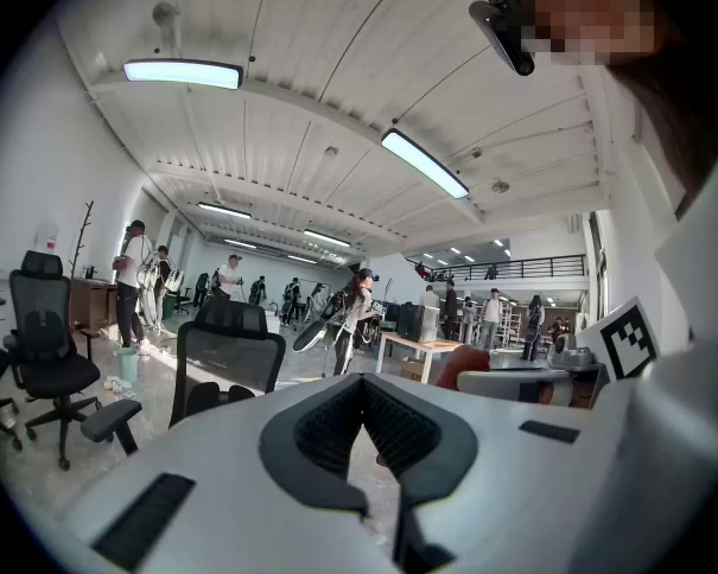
From the camera's viewpoint, is the chair seen at column 222, row 362 closer in than the point at column 285, row 286?
1: Yes
2: No
1
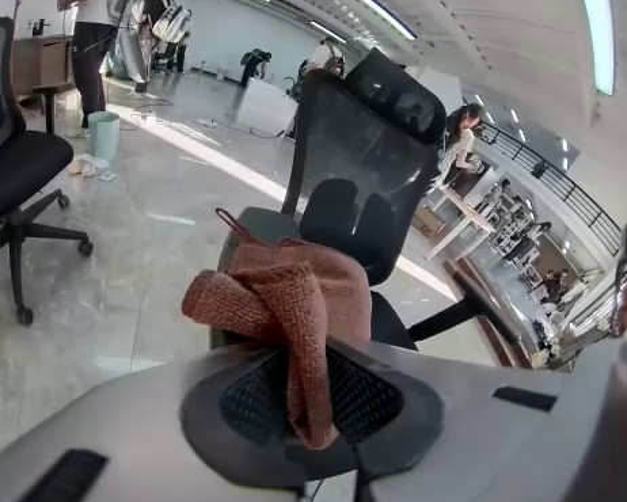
From the camera's viewpoint, is the point at column 262, row 129 closer in than the point at column 441, row 295?
1: No
2: Yes
1
